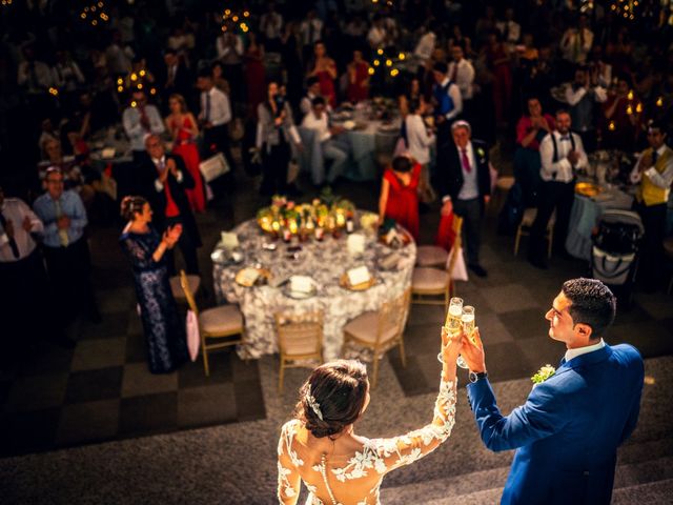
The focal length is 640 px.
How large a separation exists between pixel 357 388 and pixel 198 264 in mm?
5152

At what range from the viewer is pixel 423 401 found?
5211 mm

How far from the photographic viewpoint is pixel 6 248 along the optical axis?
214 inches

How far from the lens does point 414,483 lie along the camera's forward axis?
14.4ft

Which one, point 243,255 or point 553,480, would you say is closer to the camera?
point 553,480

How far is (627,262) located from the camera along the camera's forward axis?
5.92 meters

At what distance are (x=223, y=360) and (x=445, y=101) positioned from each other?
4.65m

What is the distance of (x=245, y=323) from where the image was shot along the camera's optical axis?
5621mm

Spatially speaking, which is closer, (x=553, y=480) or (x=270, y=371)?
(x=553, y=480)

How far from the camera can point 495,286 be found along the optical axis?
671cm

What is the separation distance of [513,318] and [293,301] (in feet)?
7.47

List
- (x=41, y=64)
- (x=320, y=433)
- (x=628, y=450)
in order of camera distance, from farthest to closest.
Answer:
(x=41, y=64) > (x=628, y=450) > (x=320, y=433)

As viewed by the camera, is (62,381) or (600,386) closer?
(600,386)

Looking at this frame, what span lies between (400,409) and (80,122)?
5591 mm

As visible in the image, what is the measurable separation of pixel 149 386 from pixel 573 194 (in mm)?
4611

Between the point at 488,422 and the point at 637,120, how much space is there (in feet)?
22.5

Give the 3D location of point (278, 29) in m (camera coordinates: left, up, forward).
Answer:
(1.12, 4.29, 12.41)

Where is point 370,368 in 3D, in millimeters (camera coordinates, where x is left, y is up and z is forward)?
(-299, -1018, 5645)

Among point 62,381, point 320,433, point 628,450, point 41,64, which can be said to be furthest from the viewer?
point 41,64

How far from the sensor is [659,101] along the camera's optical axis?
7.83 meters

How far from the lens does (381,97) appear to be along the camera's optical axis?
33.9 ft

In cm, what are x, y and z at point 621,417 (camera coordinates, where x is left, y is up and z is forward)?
(-111, -64, 250)

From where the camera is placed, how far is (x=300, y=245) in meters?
5.94
